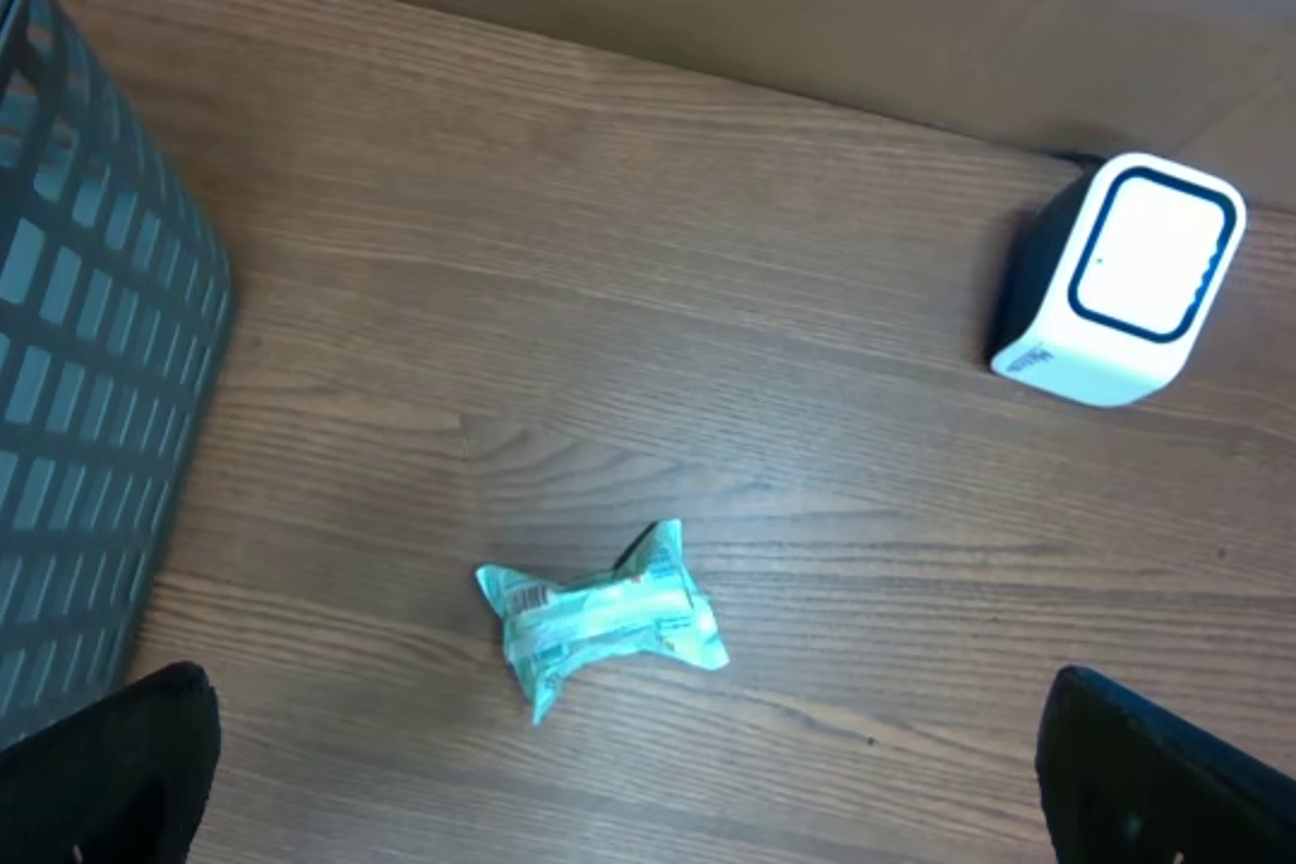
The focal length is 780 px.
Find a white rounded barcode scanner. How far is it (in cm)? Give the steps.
Position in the image: (1129, 250)
Endpoints: (1065, 397), (1166, 161)
Size in pixels = √((1166 - 1065)² + (397 - 161)²) = 257 px
Real size ≈ 13.8 cm
Depth = focal length × real size / size in pixels = 780 × 13.8 / 257 = 41.9 cm
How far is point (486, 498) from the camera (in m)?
0.454
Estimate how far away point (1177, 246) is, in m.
0.422
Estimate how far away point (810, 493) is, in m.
0.469
